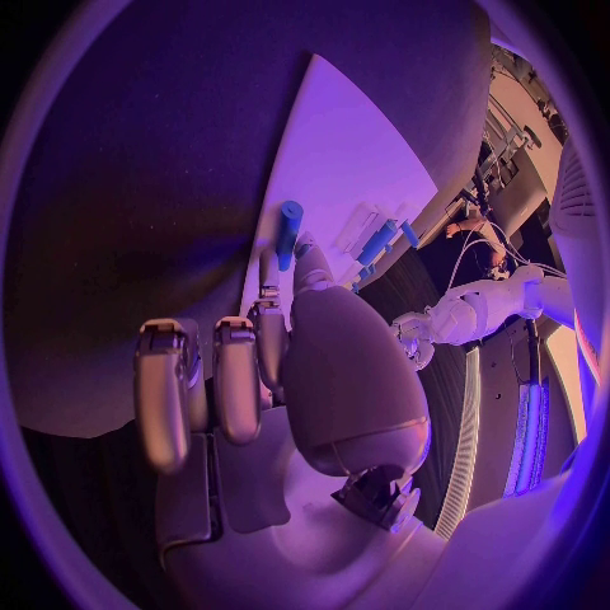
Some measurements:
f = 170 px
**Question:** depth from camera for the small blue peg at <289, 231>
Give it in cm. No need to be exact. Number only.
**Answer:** 11

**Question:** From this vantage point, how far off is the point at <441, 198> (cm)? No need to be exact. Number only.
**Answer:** 35

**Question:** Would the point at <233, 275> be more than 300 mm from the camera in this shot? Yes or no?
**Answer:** no

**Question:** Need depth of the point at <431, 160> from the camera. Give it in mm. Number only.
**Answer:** 159

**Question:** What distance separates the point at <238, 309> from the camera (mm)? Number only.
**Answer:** 176

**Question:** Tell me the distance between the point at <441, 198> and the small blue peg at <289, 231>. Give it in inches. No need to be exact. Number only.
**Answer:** 20

